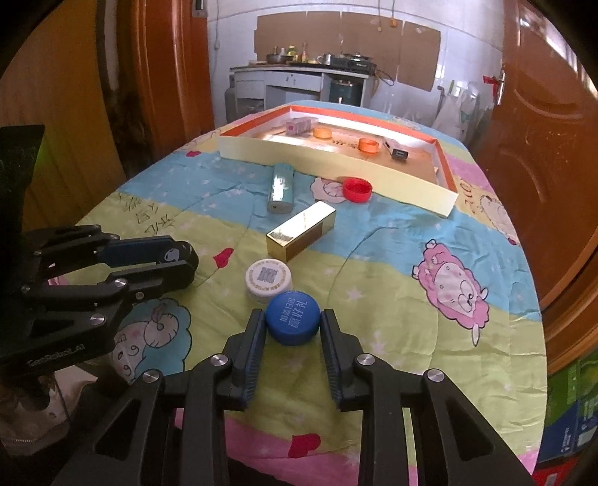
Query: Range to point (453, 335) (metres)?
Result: 0.124 m
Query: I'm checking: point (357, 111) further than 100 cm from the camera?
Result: no
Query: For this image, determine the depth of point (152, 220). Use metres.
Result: 0.194 m
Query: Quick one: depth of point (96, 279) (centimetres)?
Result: 14.4 cm
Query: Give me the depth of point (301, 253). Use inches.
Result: 6.7 in
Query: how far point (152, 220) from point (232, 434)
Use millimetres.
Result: 196 mm
